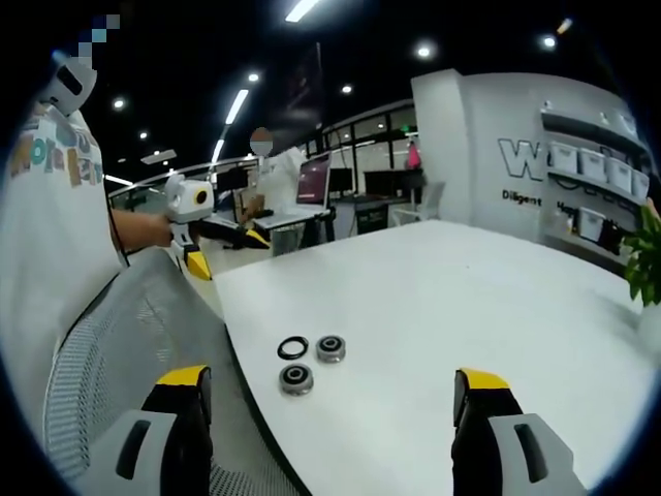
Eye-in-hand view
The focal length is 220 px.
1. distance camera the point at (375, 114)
About 10 ft.
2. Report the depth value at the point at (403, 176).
About 8 ft.
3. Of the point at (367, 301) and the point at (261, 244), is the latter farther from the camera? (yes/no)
No.
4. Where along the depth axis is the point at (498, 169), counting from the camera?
About 6 ft.
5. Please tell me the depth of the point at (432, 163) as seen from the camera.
About 7 ft.
